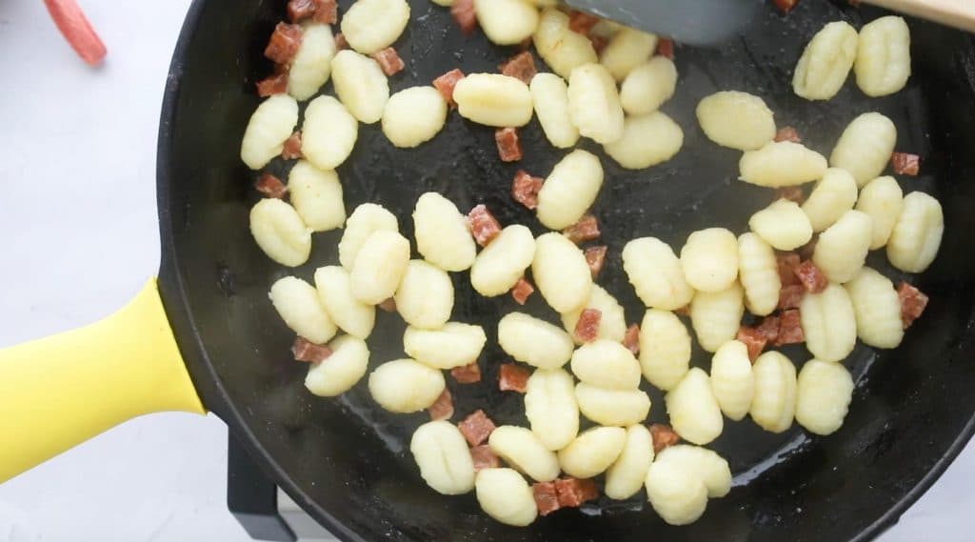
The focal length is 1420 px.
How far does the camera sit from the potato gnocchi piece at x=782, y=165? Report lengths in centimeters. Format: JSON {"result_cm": 48.3}
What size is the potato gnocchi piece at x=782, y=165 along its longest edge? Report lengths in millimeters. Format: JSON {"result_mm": 35}
